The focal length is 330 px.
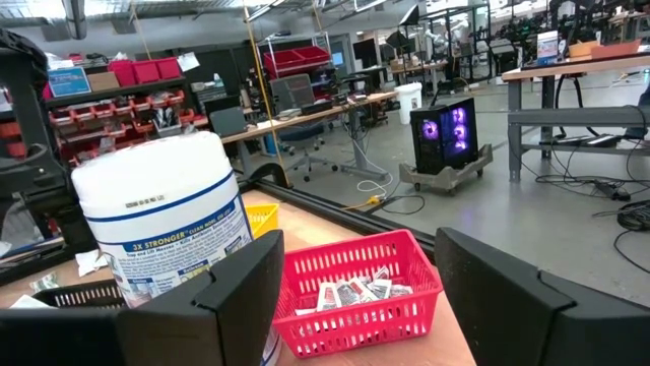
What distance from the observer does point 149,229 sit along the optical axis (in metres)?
0.17

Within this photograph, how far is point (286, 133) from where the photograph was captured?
104.65 inches

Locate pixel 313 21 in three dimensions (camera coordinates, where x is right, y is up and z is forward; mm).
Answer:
(-169, 2313, 4647)

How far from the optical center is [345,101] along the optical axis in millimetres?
2560

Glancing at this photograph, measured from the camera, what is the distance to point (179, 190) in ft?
0.57

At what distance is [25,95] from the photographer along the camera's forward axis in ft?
1.97

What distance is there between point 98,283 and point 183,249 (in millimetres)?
319

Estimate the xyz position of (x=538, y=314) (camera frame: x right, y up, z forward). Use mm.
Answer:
(40, -24, 61)

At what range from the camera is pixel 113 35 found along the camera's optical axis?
3888 mm

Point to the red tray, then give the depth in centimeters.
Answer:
(354, 295), 32.5 centimeters

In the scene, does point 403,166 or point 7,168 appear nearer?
point 7,168

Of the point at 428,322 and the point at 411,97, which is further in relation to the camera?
the point at 411,97

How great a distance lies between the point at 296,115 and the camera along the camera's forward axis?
7.625ft

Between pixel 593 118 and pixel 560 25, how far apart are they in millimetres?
554

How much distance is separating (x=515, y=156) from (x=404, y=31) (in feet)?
9.73

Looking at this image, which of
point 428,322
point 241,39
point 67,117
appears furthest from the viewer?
point 241,39

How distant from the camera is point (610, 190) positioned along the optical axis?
1.86 meters

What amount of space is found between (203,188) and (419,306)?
7.86 inches
